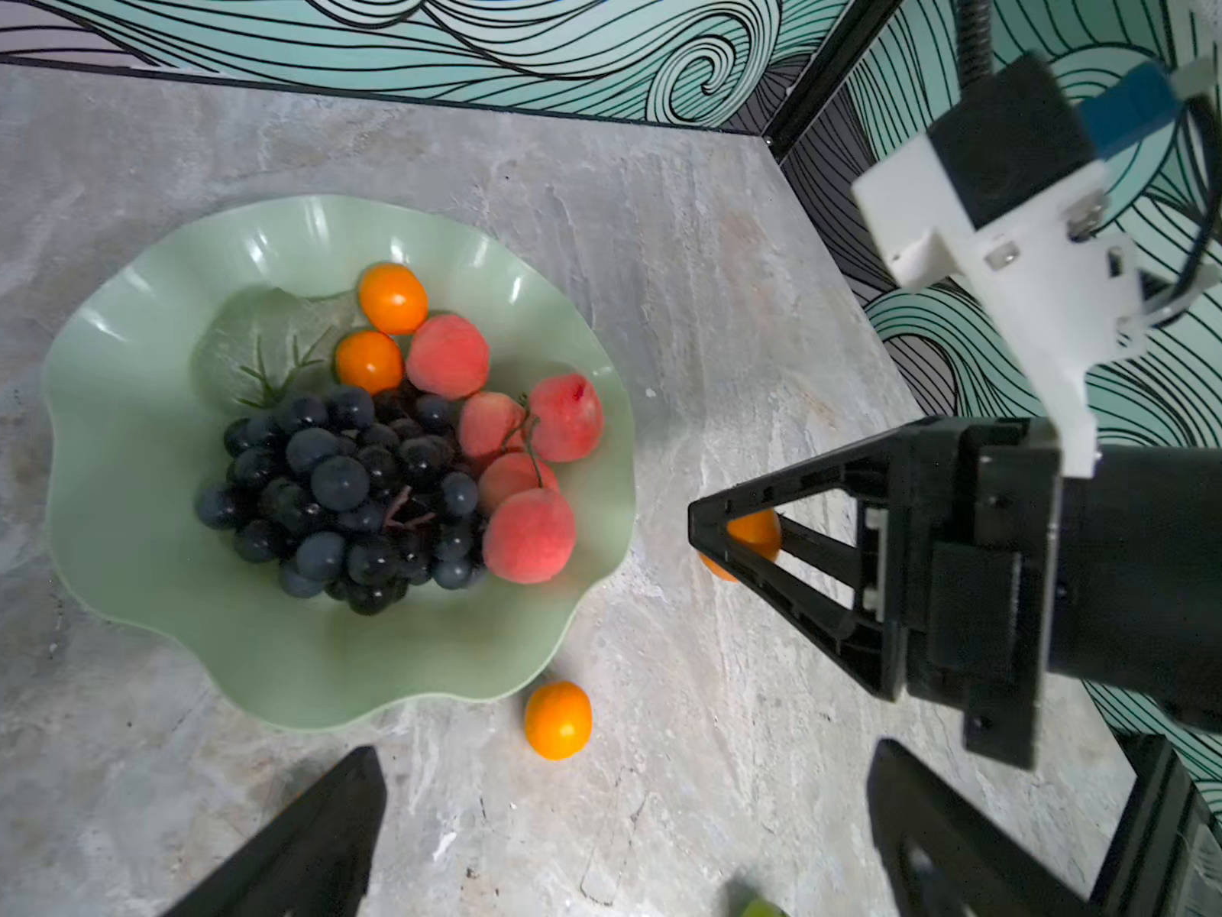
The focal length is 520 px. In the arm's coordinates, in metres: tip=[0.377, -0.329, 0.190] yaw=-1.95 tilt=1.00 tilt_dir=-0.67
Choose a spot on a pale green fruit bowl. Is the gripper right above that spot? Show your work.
Pale green fruit bowl: pixel (144, 556)
Where the gripper would land: (460, 760)
Gap right in the image ≈ -0.122 m
Gap up in the image ≈ 0.059 m
Image right, in the arm's axes = (cos(yaw), sin(yaw)) = (cos(-1.95), sin(-1.95)) = (-0.370, -0.929)
Image up, in the arm's axes = (-sin(yaw), cos(yaw)) = (0.929, -0.370)
Move = gap right × image right + gap up × image up = -0.122 × (-0.370, -0.929) + 0.059 × (0.929, -0.370) = (0.100, 0.092) m
Goal = tip + move = (0.377, -0.329) + (0.100, 0.092) = (0.477, -0.237) m
Length of the move = √(0.100² + 0.092²) = 0.136 m
Lined up (within 0.02 m)? 0.136 ≥ 0.02, so no
